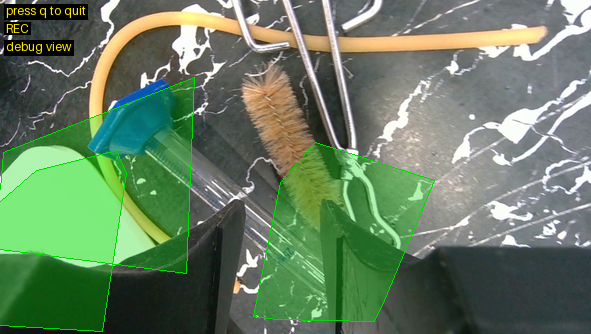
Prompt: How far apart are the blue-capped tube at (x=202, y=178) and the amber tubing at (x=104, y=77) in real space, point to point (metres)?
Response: 0.092

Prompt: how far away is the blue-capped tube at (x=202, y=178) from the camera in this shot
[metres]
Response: 0.190

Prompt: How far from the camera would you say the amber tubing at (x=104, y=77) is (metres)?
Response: 0.194

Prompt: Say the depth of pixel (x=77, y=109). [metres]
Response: 0.206

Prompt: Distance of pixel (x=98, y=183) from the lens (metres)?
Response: 0.207

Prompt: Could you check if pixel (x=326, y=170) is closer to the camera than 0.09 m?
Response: no

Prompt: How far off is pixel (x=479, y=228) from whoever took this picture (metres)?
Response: 0.172

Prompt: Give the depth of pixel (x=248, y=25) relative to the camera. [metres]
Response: 0.171

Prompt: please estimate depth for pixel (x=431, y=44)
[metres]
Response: 0.156

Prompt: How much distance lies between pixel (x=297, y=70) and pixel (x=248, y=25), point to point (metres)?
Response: 0.038

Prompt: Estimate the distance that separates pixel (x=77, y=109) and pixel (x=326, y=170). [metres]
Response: 0.176

